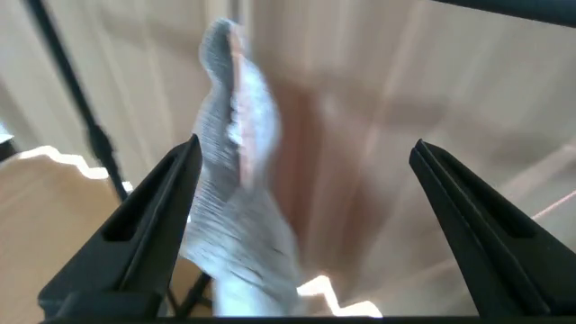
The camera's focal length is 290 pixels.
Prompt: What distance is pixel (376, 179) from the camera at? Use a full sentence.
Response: Pixel (376, 179) appears at a camera distance of 53.4 cm.

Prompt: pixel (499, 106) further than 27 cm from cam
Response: Yes

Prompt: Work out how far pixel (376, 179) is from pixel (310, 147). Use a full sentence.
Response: A string stretched from pixel (376, 179) to pixel (310, 147) would measure 13.6 cm.

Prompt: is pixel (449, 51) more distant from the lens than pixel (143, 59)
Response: No

